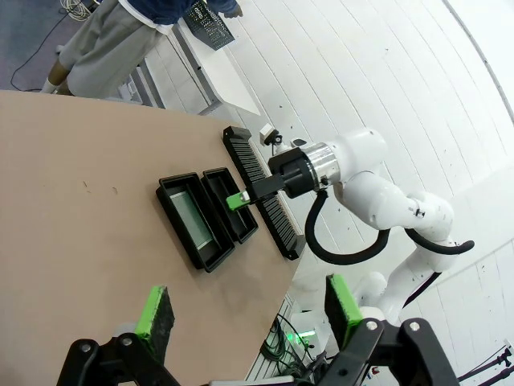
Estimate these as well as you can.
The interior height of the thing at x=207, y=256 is 2.8 cm.
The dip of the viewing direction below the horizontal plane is 19°.
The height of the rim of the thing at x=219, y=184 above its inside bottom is 2.5 cm.
